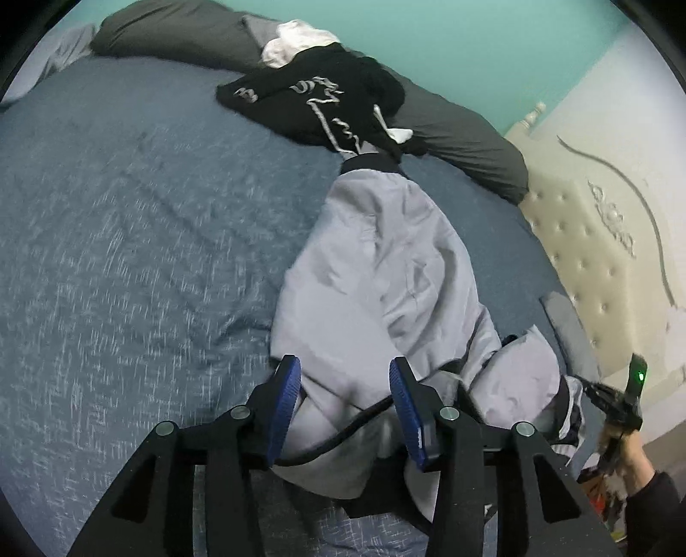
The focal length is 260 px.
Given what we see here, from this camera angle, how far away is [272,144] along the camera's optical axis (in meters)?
0.39

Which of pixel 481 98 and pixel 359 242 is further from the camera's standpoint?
pixel 481 98

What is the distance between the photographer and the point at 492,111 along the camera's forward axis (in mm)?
952

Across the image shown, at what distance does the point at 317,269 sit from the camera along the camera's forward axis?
25.0cm

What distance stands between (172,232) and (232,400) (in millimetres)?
171

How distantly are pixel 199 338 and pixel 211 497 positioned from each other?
6.96 inches

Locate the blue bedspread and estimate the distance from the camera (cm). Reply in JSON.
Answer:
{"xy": [129, 214], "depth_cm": 19.9}

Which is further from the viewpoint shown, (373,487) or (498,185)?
(498,185)

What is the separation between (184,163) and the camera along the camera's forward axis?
272 mm

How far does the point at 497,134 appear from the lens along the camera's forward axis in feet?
2.83

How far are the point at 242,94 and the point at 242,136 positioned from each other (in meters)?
0.13

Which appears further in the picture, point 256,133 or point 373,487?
point 256,133

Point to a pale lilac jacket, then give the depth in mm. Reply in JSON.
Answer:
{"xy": [386, 266], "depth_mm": 304}

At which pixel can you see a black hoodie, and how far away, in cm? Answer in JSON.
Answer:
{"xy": [317, 103], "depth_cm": 41.4}

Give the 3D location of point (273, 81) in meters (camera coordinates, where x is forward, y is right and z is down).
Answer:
(0.401, -0.146, -0.433)

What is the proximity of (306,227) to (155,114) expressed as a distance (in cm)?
36.0

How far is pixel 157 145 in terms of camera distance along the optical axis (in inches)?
10.28

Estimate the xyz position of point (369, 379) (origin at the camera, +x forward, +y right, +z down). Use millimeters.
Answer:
(205, 20, 71)

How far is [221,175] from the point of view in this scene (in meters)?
0.29

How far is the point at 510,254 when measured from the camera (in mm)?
700
